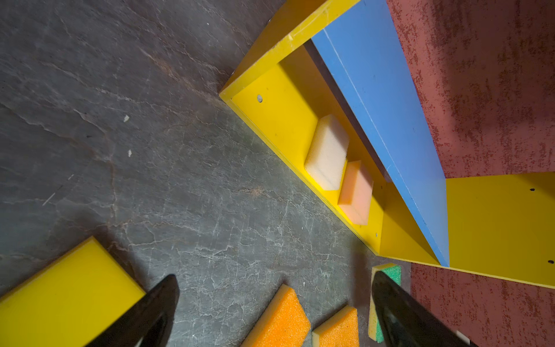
1. From the camera's own point of view, is the yellow bottom board near (68, 302) toward its left or right?
left
2. From the middle of the image, which direction, left or right, should a sideways sweep go so that it meets the yellow bottom board near (68, 302) on its way to the border?
left
